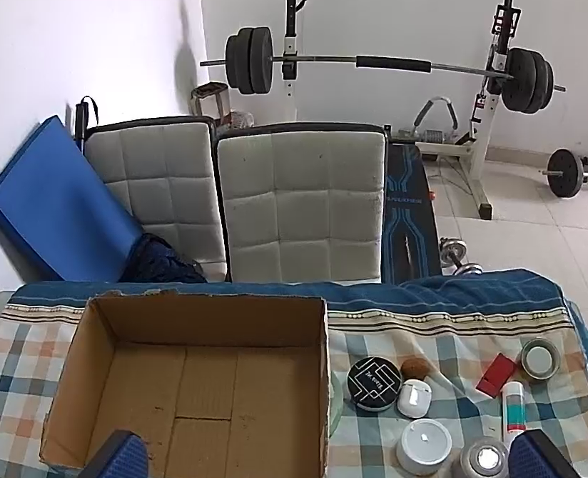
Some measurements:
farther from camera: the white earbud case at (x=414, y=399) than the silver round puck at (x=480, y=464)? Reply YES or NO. YES
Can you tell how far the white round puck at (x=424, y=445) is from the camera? around 47.3 centimetres
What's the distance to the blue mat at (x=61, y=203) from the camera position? around 91.1 centimetres
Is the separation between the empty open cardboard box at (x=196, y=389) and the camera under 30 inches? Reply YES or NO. YES
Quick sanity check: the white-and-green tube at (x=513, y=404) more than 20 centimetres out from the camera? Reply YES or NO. YES
